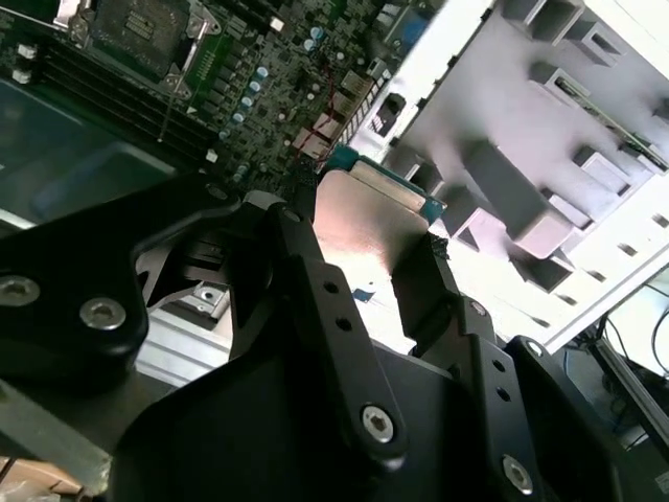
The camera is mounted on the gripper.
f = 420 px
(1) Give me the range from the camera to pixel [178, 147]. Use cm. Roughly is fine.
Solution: 35 centimetres.
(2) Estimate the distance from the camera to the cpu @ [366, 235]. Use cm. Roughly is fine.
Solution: 15 centimetres.
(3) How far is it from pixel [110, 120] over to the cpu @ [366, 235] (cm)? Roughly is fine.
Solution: 29 centimetres.
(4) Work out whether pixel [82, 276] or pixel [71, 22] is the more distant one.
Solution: Pixel [71, 22].
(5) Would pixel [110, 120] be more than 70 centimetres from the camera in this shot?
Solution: No.
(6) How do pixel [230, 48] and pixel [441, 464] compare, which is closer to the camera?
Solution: Pixel [441, 464].
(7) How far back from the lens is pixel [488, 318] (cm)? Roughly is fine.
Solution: 12 centimetres.
